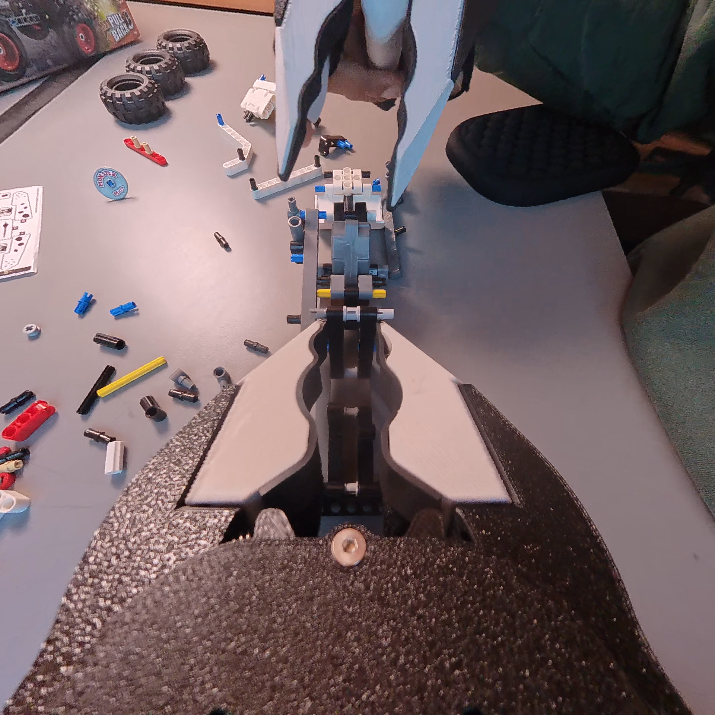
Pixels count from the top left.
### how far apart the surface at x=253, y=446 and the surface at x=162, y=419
0.134 m

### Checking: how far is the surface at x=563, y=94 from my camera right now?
0.281 m

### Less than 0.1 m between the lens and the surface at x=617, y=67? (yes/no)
no

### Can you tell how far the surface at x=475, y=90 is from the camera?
0.374 m

